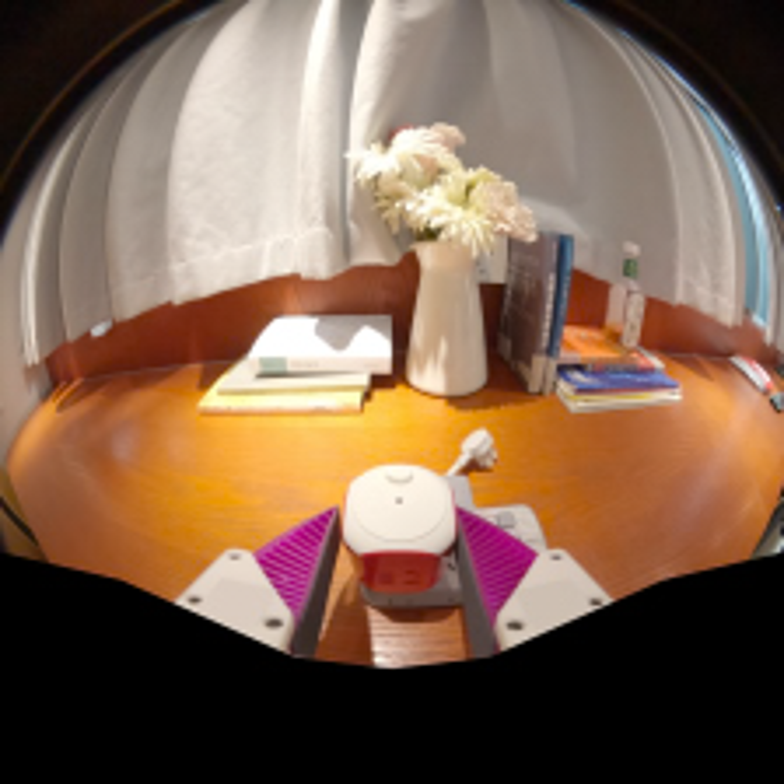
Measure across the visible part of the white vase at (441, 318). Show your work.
True size ≈ 9.3 cm
Endpoints: (414, 318), (481, 318)
Size in the image = 481 − 414 = 67 px
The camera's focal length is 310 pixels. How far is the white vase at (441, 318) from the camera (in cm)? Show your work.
Depth = focal length × true size / size in the image = 310 × 9.3 / 67 = 43.0 cm
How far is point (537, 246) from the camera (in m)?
0.356
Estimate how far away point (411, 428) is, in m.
0.382
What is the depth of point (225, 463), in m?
0.333
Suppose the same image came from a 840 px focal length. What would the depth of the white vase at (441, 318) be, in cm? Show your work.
Depth = focal length × true size / size in the image = 840 × 9.3 / 67 = 116.6 cm
